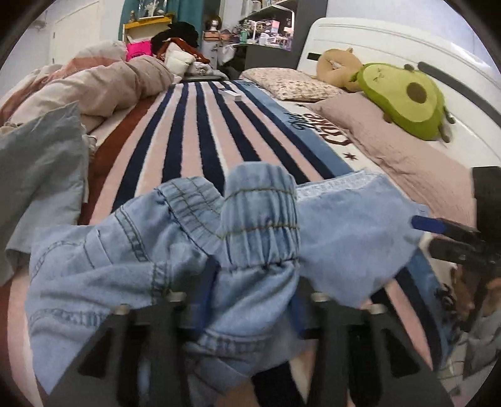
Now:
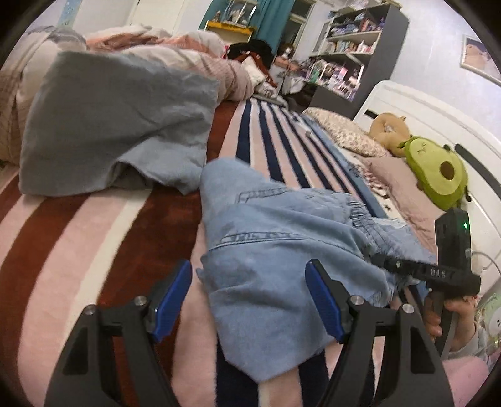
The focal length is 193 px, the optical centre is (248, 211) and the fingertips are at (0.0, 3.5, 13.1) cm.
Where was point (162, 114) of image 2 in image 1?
[29, 176]
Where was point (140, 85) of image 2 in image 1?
[2, 163]
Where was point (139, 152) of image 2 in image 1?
[18, 230]
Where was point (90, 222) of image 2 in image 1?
[15, 307]
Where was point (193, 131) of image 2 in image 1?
[66, 172]
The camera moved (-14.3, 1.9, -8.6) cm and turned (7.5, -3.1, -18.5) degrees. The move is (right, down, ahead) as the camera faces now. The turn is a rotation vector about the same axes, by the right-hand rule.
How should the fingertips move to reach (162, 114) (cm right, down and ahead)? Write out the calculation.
In image 1: (29, 176)
Lens distortion: too large to triangulate
Estimated depth ≈ 23.8 cm
Right of the camera ≈ -12.7 cm
Down from the camera ≈ -14.2 cm
From the fingertips = (right, down, depth) − fingertips = (-12.7, -14.2, 23.8) − (0.0, 3.5, 13.1) = (-12.7, -17.7, 10.7) cm
Would the fingertips close on that exact spot? no
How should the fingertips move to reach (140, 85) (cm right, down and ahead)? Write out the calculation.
In image 1: (2, 163)
Lens distortion: too large to triangulate
Estimated depth ≈ 18.1 cm
Right of the camera ≈ -14.1 cm
Down from the camera ≈ -16.3 cm
From the fingertips = (right, down, depth) − fingertips = (-14.1, -16.3, 18.1) − (0.0, 3.5, 13.1) = (-14.1, -19.8, 5.0) cm
Would the fingertips close on that exact spot? no
